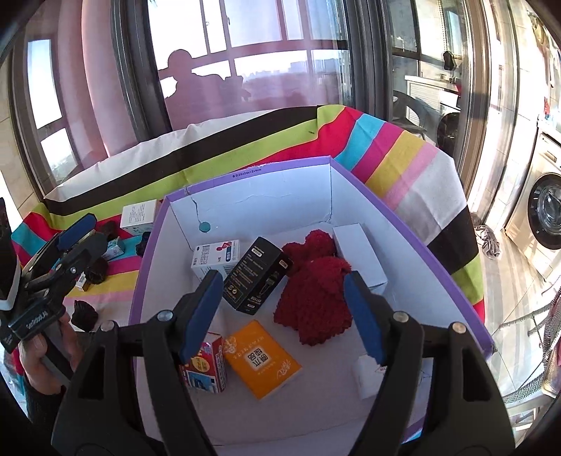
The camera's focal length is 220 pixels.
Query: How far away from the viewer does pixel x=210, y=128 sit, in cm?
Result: 38 centimetres
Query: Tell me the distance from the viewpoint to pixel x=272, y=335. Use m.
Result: 0.21 metres
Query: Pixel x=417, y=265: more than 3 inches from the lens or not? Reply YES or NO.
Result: YES
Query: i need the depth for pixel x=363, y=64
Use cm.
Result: 42 centimetres
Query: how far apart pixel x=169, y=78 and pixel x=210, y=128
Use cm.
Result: 20 centimetres
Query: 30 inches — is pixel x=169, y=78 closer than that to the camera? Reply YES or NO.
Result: YES
